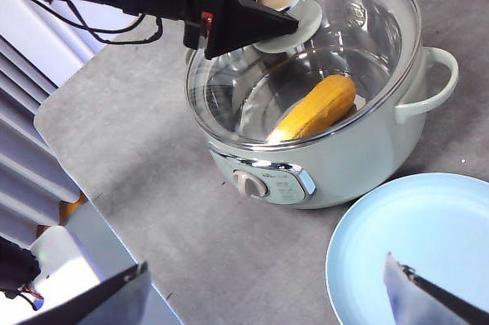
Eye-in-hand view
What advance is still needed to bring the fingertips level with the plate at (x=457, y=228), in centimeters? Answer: About 21.9 cm.
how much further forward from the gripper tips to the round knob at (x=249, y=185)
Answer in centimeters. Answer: About 24.4 cm.
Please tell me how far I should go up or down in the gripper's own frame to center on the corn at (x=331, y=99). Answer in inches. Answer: Up: 1.0 in.
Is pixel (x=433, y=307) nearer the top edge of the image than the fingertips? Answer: No.
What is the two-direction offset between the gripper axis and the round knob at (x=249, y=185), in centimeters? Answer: Left: 2.0 cm / down: 5.2 cm.
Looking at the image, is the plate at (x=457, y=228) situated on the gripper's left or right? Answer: Right.
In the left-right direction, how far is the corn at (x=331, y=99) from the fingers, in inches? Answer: Right: 2.6 in.
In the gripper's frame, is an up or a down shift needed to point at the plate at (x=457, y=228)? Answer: Down.
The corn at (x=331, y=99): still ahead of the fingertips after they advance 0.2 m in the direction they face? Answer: Yes.
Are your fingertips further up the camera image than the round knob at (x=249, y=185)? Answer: No.
